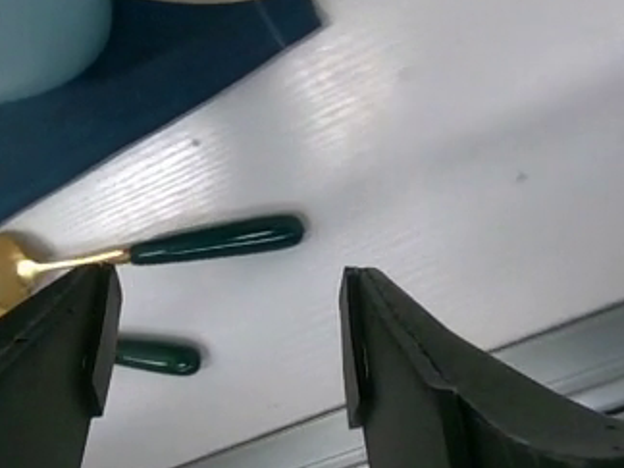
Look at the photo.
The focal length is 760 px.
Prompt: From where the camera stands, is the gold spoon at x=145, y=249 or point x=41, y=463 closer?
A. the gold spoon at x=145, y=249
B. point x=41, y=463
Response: B. point x=41, y=463

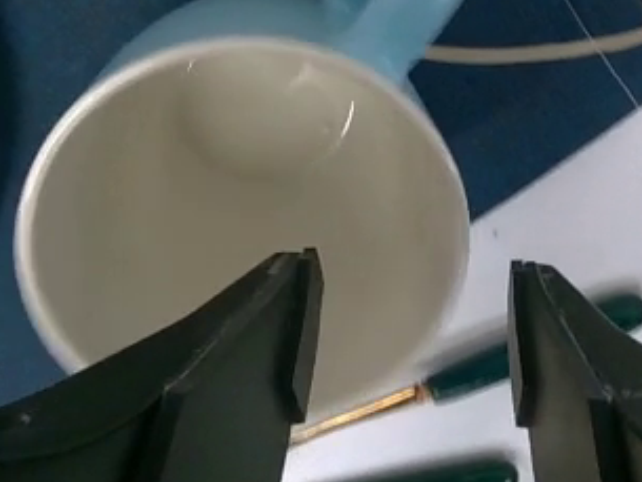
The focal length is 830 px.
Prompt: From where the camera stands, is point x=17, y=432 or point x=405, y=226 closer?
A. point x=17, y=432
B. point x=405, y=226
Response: A. point x=17, y=432

